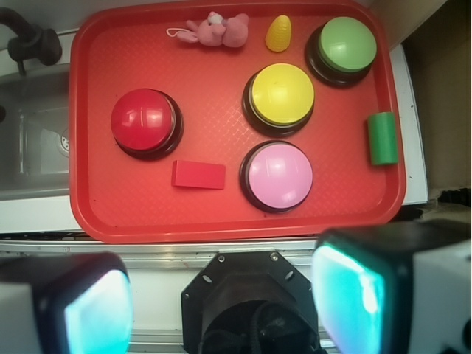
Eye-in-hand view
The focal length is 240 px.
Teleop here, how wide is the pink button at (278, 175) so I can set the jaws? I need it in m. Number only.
0.075
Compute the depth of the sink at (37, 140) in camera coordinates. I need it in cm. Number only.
31.7
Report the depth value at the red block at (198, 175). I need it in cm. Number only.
30.0
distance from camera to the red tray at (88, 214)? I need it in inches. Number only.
11.8
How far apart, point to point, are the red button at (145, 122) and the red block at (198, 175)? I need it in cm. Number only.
8.7
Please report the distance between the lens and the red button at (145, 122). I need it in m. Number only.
0.282
